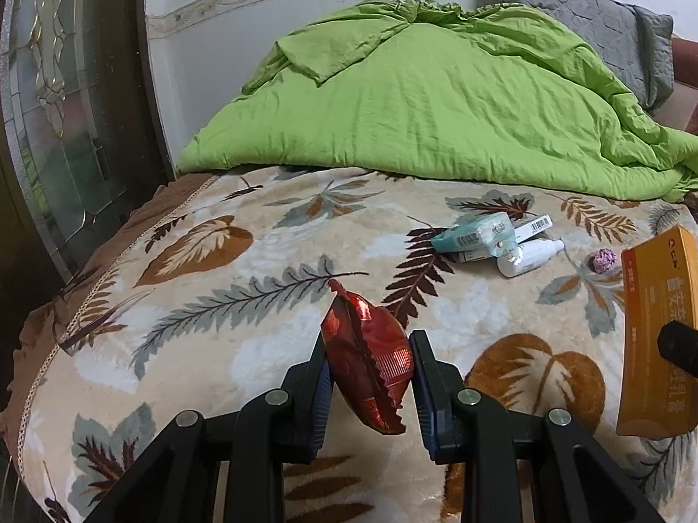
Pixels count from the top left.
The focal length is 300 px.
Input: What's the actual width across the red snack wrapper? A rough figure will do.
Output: 3 cm
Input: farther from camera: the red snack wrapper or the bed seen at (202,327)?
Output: the bed
